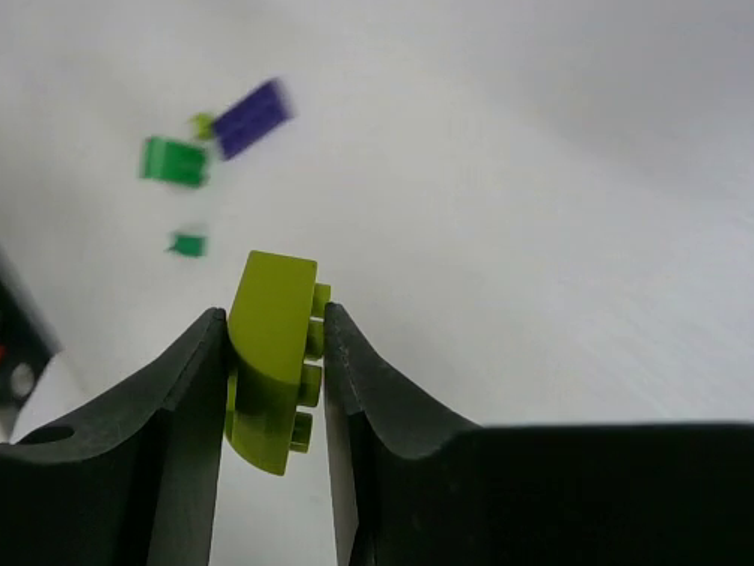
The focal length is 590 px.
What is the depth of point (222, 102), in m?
0.452
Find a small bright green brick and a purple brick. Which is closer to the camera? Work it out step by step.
Small bright green brick: pixel (270, 319), depth ≈ 14.0 cm
Purple brick: pixel (259, 111), depth ≈ 42.1 cm
Depths: 14.0 < 42.1
Closer: small bright green brick
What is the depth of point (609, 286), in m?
0.303
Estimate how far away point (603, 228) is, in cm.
30.5
